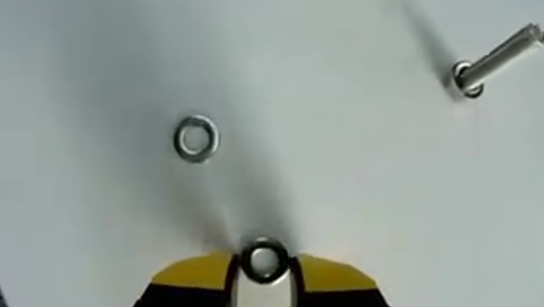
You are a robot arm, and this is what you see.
(1) From the camera's view, to catch the small bolt at 497,62 before it topples sideways into the loose washer at 194,137, put the support on its right or left side?
Solution: Left
(2) Sweeping your eyes across the image from right to left, which do you reach first, the small bolt at 497,62 or the loose washer at 194,137?
Solution: The small bolt
